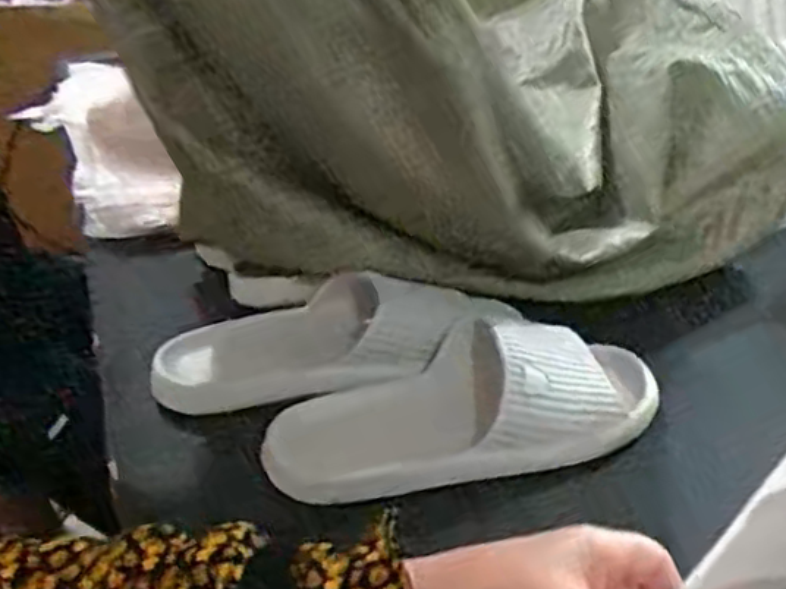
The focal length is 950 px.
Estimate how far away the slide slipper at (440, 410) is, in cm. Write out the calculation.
Opposite edges: (260, 446), (656, 379)
True size across the view: about 26.6 cm
Size in the image = sqrt((656 - 260)^2 + (446 - 379)^2) = 402 px
Depth = focal length * true size / size in the image = 950 * 26.6 / 402 = 62.9 cm
